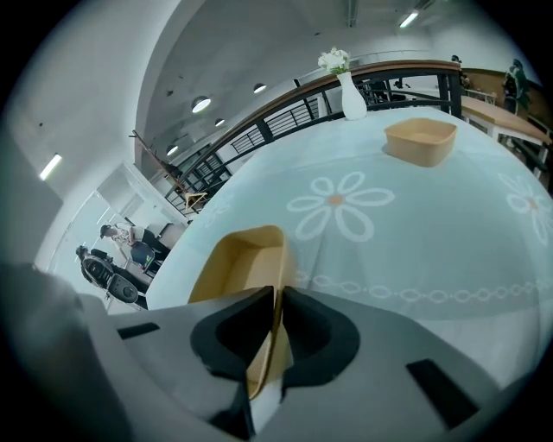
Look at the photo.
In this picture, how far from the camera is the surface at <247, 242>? 17.1 centimeters
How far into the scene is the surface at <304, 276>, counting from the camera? 13.4 centimeters
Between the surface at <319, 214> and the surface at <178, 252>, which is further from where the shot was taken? the surface at <178, 252>
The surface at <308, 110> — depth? 482.2 centimeters
